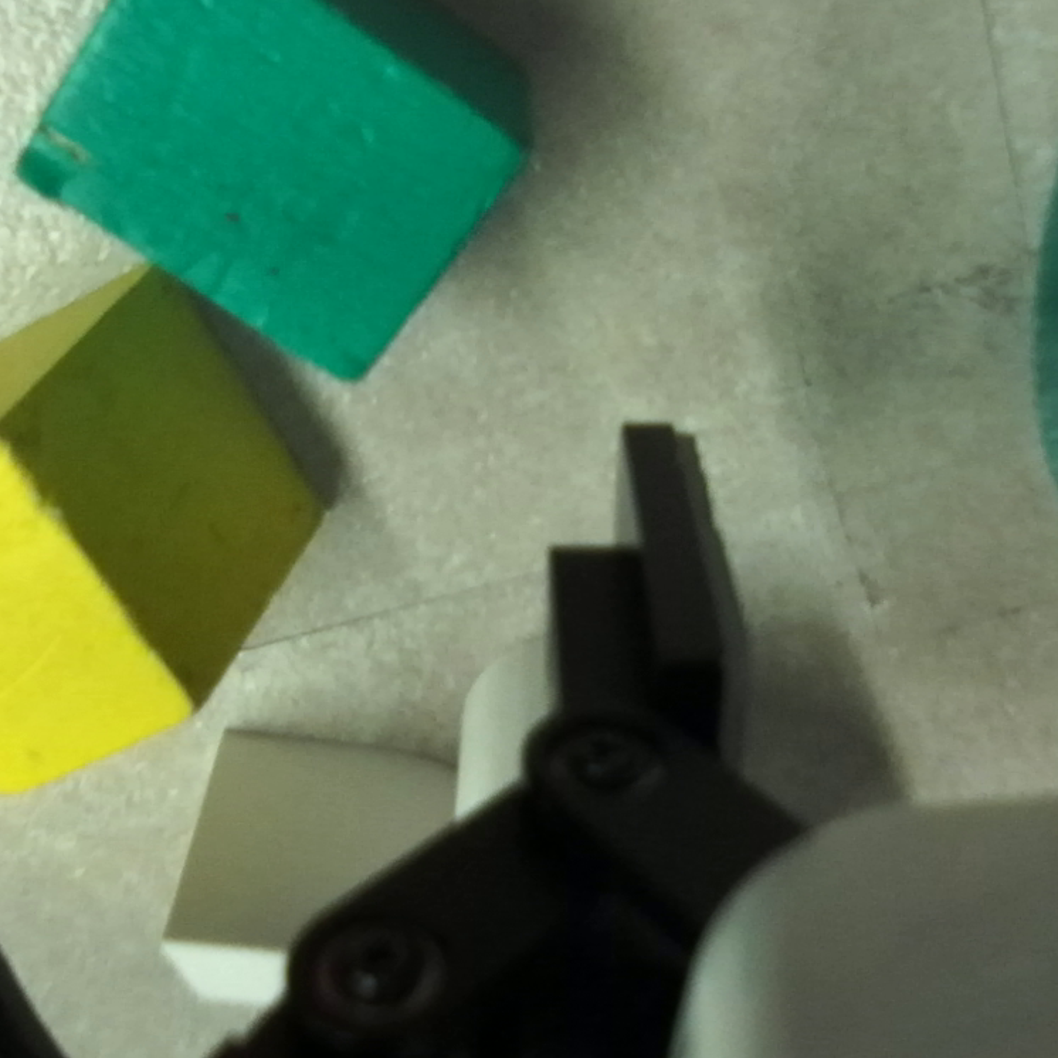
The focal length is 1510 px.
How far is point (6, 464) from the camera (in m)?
0.156
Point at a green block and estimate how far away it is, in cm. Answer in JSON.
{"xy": [284, 131], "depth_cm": 14.4}
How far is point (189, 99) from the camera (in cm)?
14.3
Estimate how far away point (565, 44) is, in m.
0.171
